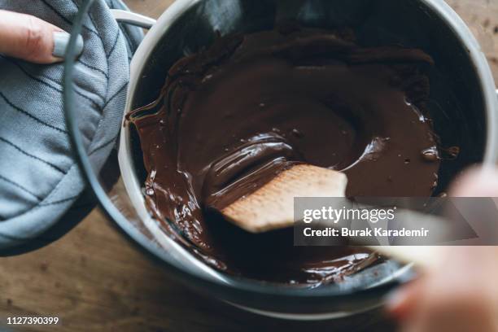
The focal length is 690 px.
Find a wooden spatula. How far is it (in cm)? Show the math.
Pixel: (306, 185)
Edge pixels: (239, 198), (433, 247)
Apparent span = sqrt((433 - 239)^2 + (247 - 198)^2) = 200 px
Actual span: about 9.5 cm
Distance from the camera = focal length * actual span / apparent span = 690 * 9.5 / 200 = 32.8 cm
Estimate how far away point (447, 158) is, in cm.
34.3
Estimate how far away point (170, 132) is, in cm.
34.4
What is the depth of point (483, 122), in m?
0.32
